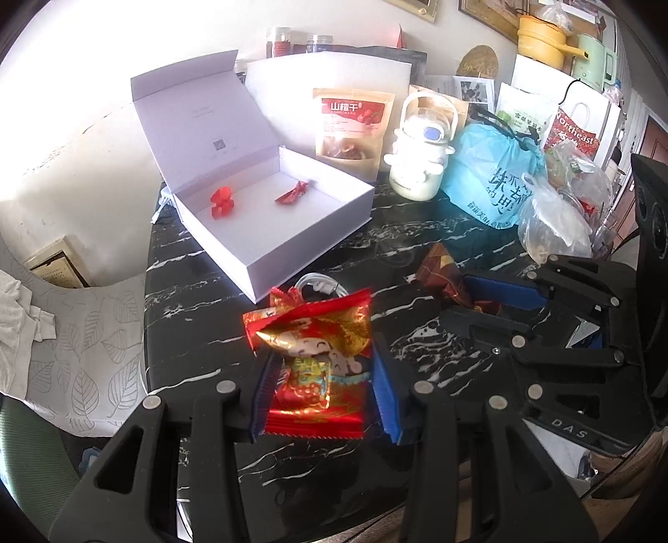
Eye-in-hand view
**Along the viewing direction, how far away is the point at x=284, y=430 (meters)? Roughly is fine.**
0.09

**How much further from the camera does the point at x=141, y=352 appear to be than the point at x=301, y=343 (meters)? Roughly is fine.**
0.40

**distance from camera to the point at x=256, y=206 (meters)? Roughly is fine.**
0.40

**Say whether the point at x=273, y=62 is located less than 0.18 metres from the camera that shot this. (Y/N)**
N.

